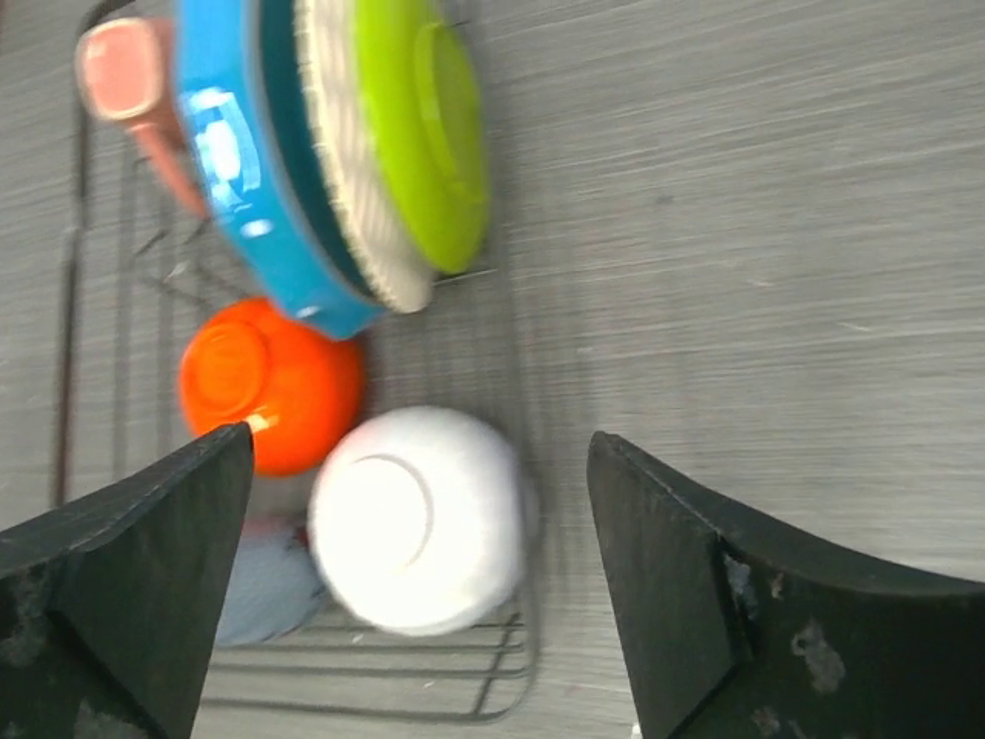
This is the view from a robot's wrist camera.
Query: Please work out how wide the white bowl is.
Result: 10.9 cm
Query: the depth at the white bowl?
Result: 29.1 cm
